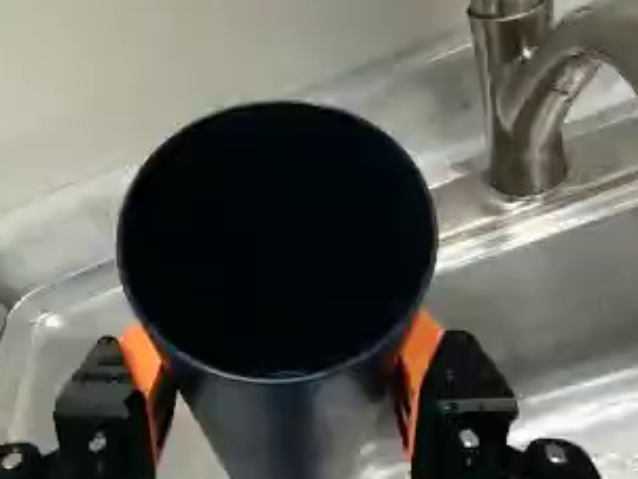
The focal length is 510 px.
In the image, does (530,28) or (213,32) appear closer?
(530,28)

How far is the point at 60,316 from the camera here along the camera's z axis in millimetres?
492

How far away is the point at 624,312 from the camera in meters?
0.45

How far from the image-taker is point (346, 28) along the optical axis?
0.41 meters

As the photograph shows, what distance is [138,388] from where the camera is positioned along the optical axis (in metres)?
0.14

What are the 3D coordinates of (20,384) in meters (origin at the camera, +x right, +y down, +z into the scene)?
(-0.269, 0.131, 0.440)

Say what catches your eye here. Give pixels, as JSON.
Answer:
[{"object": "cup", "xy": [299, 431]}]

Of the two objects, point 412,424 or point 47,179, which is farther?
point 47,179

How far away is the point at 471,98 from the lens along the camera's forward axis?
444mm

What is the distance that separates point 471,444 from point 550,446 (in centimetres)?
2.0

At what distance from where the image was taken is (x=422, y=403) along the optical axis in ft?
0.45

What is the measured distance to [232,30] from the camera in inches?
15.44

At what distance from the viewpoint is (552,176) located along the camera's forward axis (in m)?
0.38

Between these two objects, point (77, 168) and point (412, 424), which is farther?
point (77, 168)

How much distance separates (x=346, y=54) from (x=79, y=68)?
0.22 meters

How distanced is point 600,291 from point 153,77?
0.41 meters

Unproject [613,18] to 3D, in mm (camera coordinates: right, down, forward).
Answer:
(110, -84, 196)

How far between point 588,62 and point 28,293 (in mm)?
503
